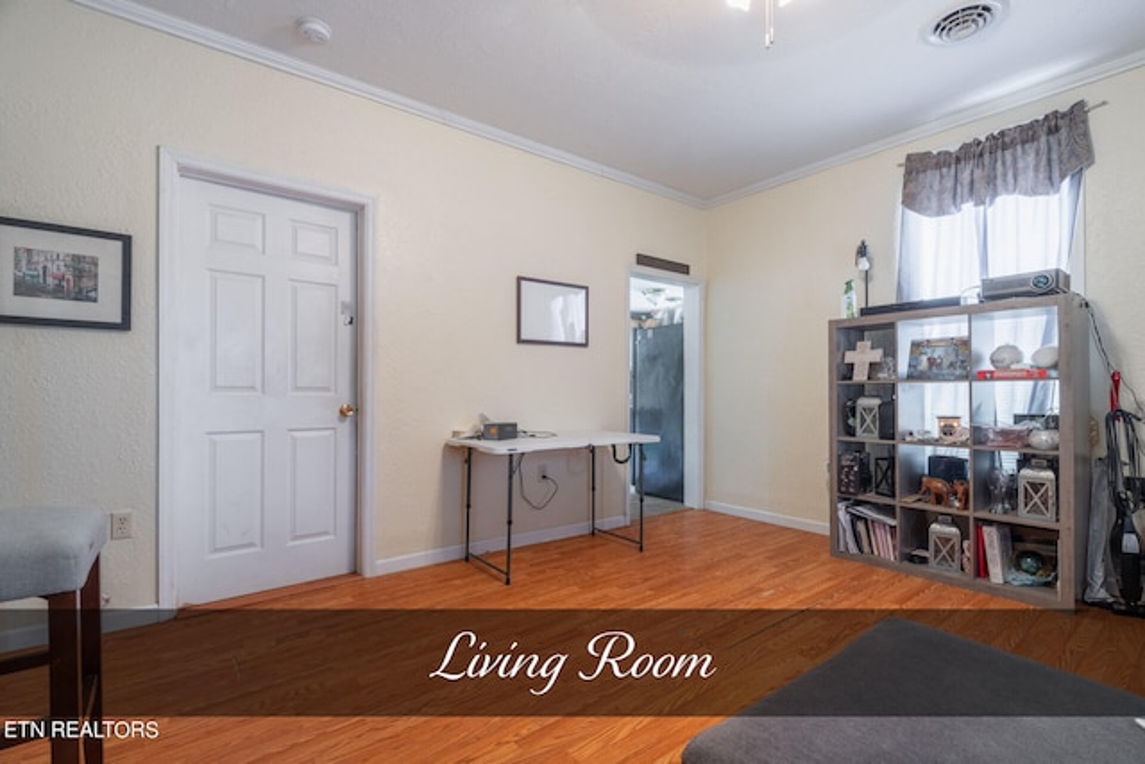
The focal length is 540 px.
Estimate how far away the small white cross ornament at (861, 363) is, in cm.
326.8
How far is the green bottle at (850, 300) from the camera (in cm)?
347.9
